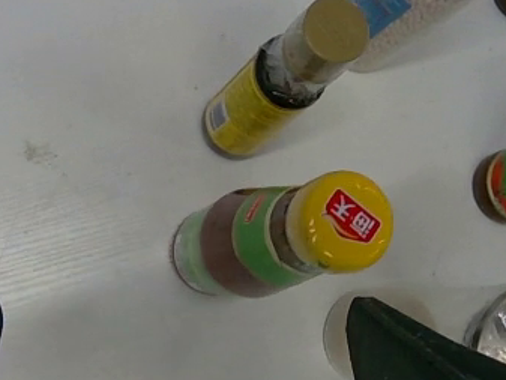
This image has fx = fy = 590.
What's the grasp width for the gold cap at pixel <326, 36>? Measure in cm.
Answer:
3.5 centimetres
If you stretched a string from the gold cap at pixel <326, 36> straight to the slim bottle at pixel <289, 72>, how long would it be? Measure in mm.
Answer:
26 millimetres
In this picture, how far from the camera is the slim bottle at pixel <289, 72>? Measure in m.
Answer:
0.251 metres
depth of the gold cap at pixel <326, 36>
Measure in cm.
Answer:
22.8 centimetres
